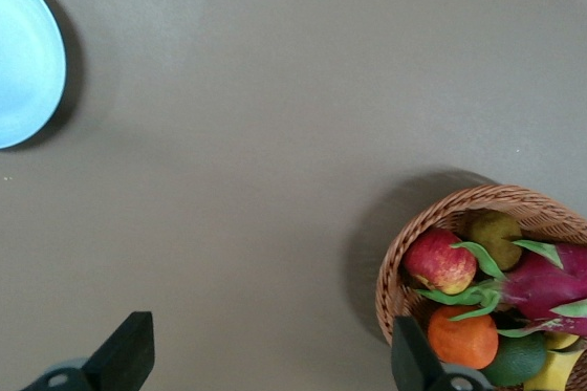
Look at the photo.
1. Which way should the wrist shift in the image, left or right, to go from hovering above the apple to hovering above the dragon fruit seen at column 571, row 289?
right
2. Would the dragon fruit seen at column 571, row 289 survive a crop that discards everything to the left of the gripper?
yes
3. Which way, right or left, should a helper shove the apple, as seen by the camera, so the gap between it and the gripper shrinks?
left
